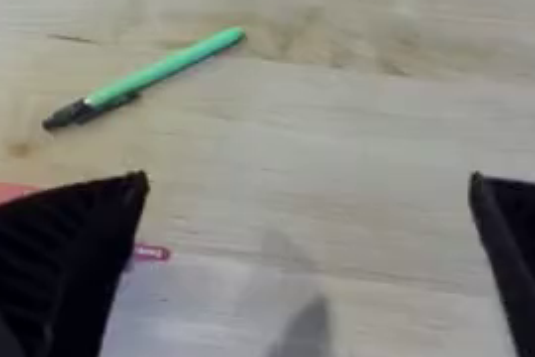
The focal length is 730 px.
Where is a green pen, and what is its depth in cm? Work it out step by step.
Pixel: (119, 92)
Edge pixels: (43, 128), (242, 34)
Span in the image = sqrt((242 - 43)^2 + (128 - 34)^2) = 220 px
Physical span ≈ 14.6 cm
Distance from the camera = focal length * physical span / span in the image = 730 * 14.6 / 220 = 48.4 cm
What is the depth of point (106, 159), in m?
0.473
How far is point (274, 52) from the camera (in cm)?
49.5
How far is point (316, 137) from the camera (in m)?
0.470
